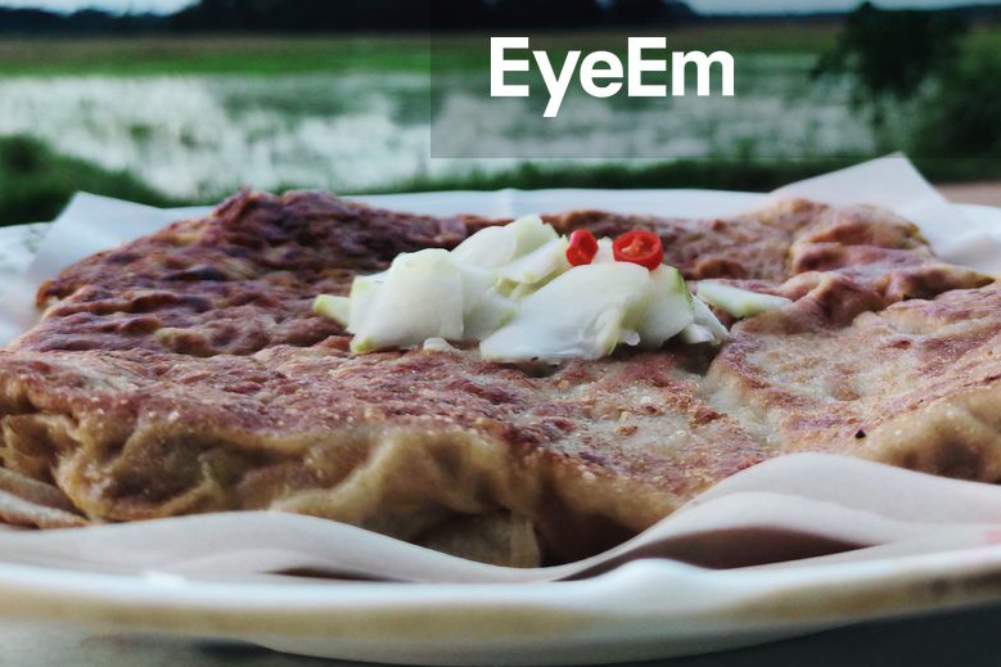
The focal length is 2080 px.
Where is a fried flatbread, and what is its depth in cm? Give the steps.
Position in the image: (343, 238)
Edge pixels: (40, 291), (968, 271)
Apparent size = √((968 - 40)² + (291 - 271)²) = 928 px
Real size ≈ 17.0 cm
Distance from the camera = focal length × real size / apparent size = 2080 × 17.0 / 928 = 38.1 cm
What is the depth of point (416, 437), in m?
0.278
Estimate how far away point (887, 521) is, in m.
0.259
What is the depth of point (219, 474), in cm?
28.2
